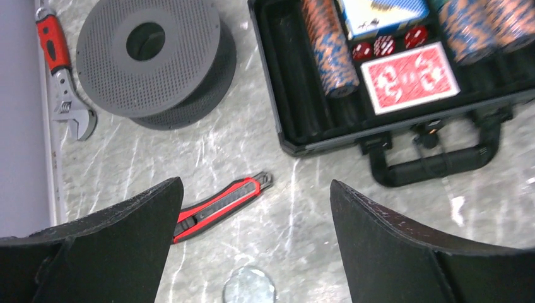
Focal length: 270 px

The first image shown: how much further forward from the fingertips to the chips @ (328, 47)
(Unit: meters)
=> 0.213 m.
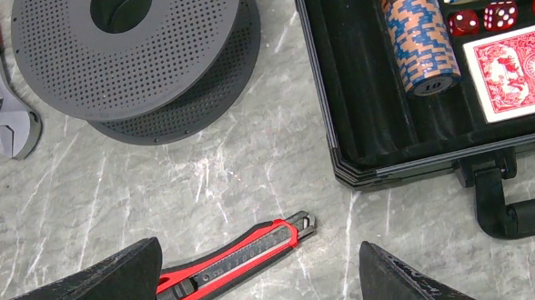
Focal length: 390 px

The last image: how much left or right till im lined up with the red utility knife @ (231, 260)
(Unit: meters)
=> Looks like 0.029 m to the left.
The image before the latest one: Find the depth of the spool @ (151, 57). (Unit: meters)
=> Roughly 0.357 m.
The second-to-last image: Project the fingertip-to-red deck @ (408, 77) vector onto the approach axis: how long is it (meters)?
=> It's 0.186 m.
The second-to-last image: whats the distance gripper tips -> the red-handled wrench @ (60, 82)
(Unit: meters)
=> Distance is 0.438 m.
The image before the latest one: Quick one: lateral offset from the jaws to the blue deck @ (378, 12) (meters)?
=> For the blue deck @ (378, 12): 0.140 m to the right.
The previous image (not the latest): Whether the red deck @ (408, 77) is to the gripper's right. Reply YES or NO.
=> YES.
